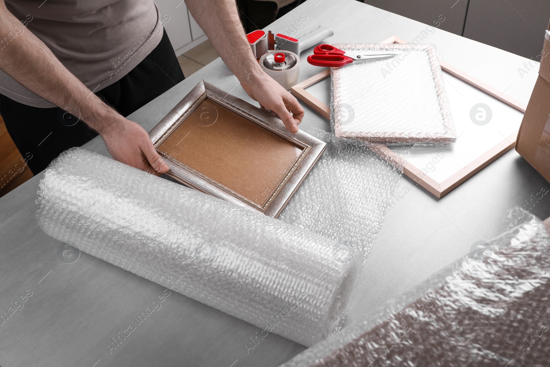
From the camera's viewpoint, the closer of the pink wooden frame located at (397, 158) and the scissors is the pink wooden frame.
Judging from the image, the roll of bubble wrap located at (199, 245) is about 19.4 in long.
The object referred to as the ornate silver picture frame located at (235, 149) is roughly 11.2 in long.
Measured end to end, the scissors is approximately 7.5 in.
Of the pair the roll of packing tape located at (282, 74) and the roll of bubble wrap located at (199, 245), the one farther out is the roll of packing tape.
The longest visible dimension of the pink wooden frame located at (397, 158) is 16.3 in.
